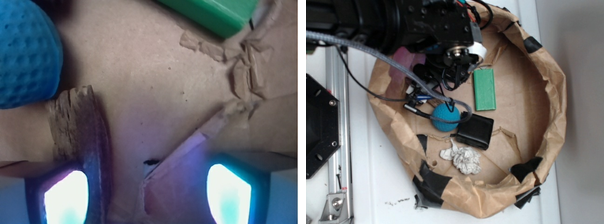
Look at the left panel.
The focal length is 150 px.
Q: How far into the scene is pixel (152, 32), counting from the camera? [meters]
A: Close to 0.096 m.
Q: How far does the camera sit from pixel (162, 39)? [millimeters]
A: 96 mm, roughly.
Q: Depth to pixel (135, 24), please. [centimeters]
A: About 9.6 cm.
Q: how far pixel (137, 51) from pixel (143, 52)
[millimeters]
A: approx 4 mm
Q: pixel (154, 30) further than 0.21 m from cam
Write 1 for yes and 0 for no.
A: 0
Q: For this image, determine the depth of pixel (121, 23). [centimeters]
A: Estimated at 9.6 cm.
